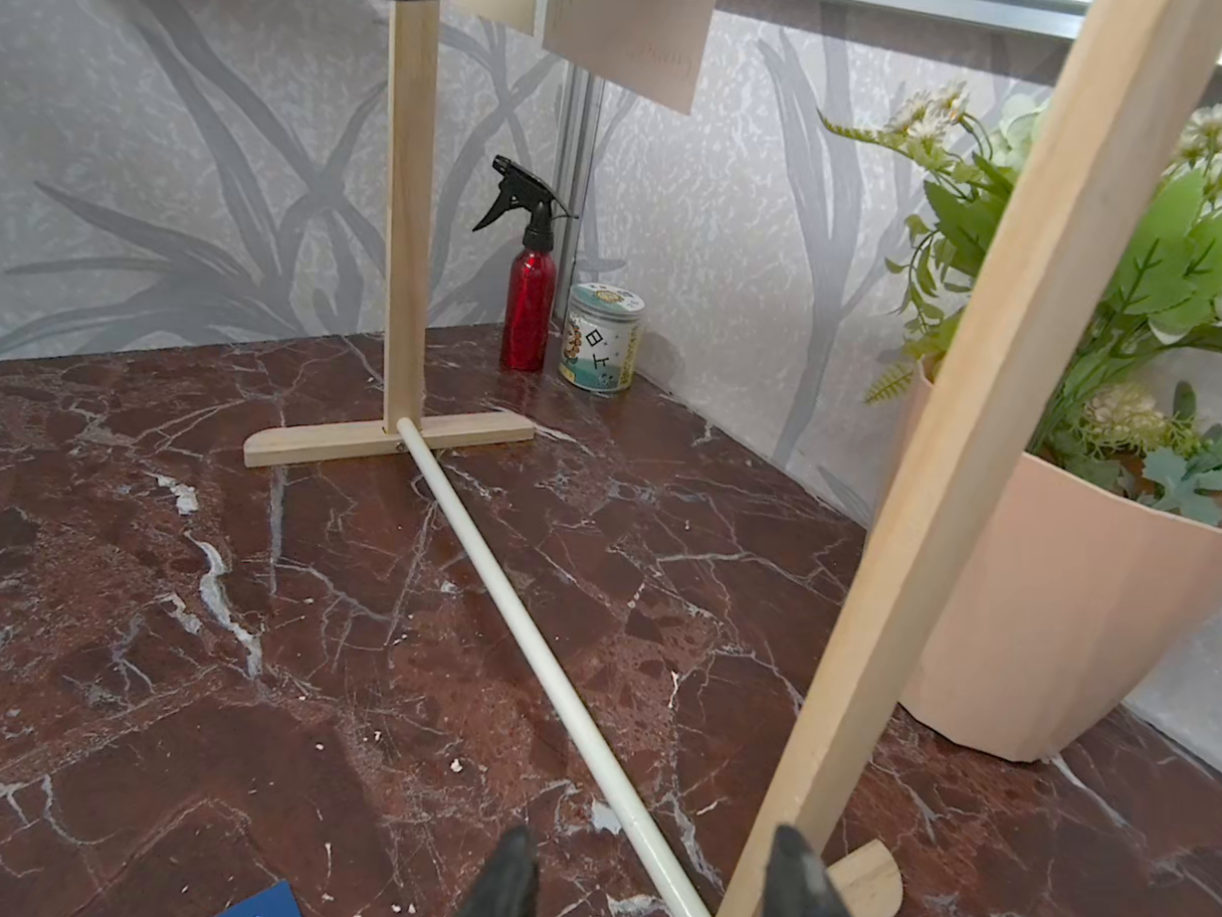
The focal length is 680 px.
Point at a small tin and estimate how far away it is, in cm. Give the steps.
Location: (604, 309)
Opposite edges: (563, 330), (637, 345)
Span in pixels = sqrt((637 - 563)^2 + (345 - 330)^2) = 76 px
Physical span ≈ 7.8 cm
Depth = focal length * physical span / span in pixels = 680 * 7.8 / 76 = 69.8 cm
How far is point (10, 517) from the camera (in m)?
0.396
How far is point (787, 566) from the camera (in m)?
0.535
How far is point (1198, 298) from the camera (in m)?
0.323
